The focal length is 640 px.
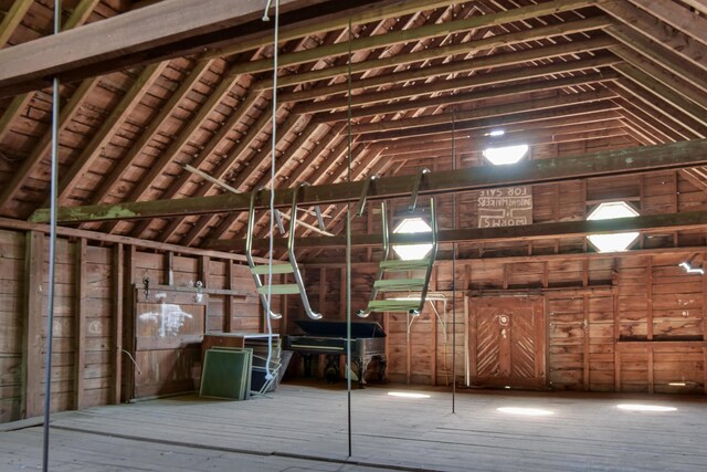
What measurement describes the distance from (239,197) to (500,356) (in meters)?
6.81

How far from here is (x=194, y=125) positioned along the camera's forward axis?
7660 mm

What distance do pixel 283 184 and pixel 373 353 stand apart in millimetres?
3513

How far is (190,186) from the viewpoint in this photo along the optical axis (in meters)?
8.98

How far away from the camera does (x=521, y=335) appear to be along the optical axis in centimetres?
1121

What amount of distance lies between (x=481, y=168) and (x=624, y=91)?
376cm

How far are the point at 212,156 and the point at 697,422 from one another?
22.5 ft

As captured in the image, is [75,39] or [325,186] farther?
[325,186]

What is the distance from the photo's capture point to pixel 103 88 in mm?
6715

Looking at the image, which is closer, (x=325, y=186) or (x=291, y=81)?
(x=325, y=186)

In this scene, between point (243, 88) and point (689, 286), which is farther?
point (689, 286)

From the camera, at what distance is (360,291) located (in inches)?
489

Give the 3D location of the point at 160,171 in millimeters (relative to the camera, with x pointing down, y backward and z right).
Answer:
(-816, -8117, -2454)

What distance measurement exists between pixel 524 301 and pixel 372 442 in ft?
18.9

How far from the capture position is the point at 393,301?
4.70 m

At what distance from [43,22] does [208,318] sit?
5933 mm

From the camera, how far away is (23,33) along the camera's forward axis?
570 cm

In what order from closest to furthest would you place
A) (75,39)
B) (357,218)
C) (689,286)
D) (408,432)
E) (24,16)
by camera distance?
(75,39) → (24,16) → (408,432) → (689,286) → (357,218)

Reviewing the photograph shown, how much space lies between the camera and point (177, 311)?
997cm

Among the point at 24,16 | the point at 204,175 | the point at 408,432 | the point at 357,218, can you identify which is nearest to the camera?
the point at 24,16

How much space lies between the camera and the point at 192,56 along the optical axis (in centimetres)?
707

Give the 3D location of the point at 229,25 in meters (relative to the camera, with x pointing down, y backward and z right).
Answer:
(-0.82, -2.50, -0.49)

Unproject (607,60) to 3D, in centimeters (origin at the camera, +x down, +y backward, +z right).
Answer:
(-199, -723, 288)
